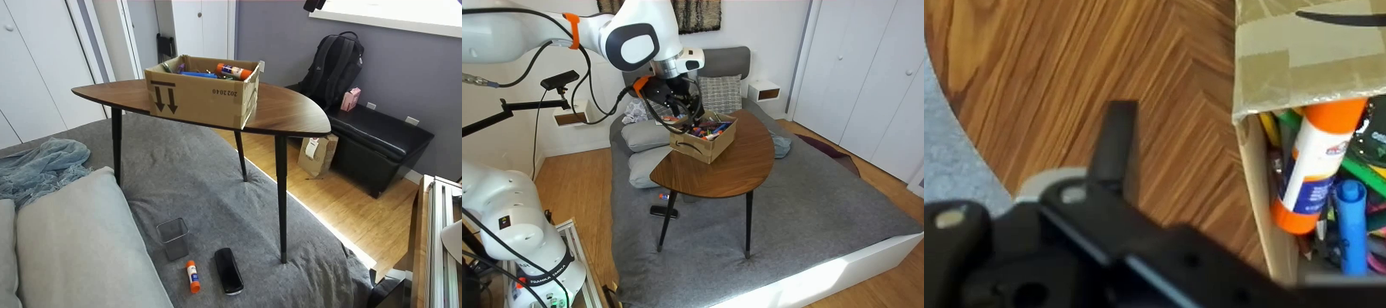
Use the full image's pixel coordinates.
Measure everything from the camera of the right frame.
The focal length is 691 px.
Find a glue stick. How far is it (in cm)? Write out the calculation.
Position in the image: (1319, 165)
Edge pixels: (1291, 151), (1339, 170)
Apparent size = √((1339 - 1291)² + (170 - 151)²) = 52 px
True size ≈ 2.6 cm
Distance = focal length · true size / apparent size = 691 · 2.6 / 52 = 34.6 cm
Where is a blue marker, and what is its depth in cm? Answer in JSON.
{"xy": [1351, 228], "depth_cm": 42.3}
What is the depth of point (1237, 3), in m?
0.39
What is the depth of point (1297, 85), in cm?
32.3
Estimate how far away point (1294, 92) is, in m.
0.32
